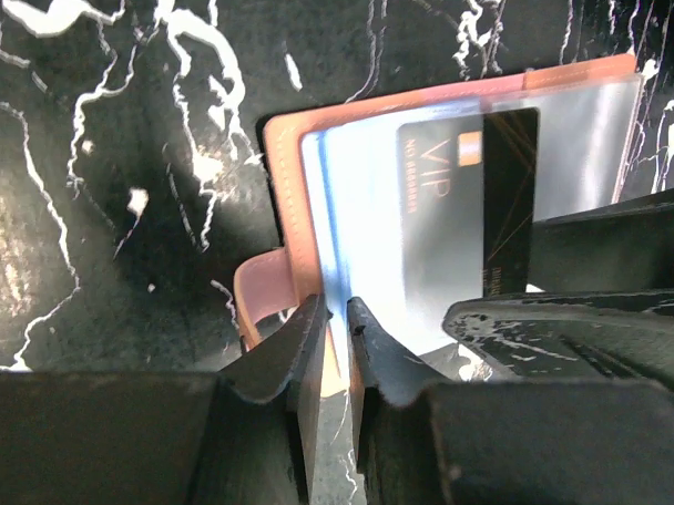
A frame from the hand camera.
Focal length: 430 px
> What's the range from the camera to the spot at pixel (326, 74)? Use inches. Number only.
5
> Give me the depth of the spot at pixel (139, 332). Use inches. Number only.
5
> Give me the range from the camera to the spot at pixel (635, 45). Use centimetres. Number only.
20
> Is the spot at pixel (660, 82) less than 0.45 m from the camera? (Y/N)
Y.
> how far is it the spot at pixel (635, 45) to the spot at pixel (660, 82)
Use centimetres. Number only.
3
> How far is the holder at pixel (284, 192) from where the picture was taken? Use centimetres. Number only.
14
